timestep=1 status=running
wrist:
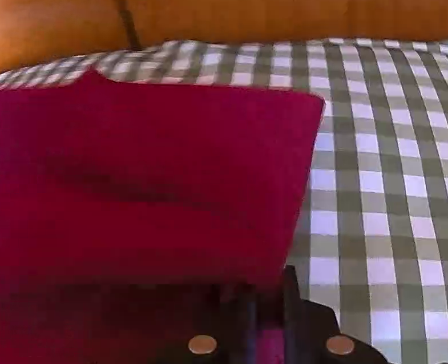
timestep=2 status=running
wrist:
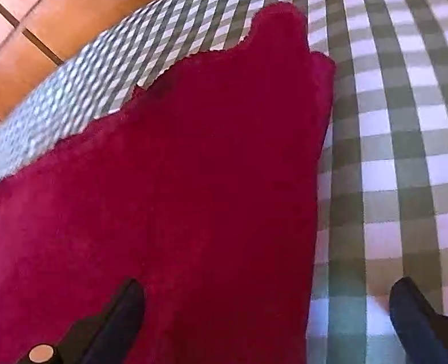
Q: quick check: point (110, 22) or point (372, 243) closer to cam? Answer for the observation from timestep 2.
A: point (372, 243)
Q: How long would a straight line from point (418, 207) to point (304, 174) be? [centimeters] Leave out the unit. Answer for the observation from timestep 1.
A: 6.8
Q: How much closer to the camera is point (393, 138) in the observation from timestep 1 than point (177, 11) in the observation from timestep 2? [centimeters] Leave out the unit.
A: 19.7
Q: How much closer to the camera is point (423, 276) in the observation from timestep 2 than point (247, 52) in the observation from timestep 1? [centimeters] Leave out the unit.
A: 16.7
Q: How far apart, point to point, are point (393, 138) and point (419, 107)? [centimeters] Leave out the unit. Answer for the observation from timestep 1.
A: 4.3
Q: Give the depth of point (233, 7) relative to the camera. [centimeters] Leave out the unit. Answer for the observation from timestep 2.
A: 33.2
